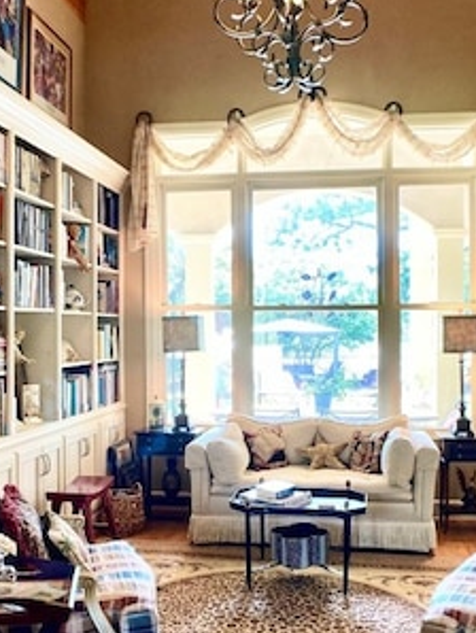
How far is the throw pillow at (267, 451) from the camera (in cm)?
510.5
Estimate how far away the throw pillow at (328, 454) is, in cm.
500.4
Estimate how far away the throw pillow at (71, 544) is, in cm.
258.4
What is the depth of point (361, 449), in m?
4.961
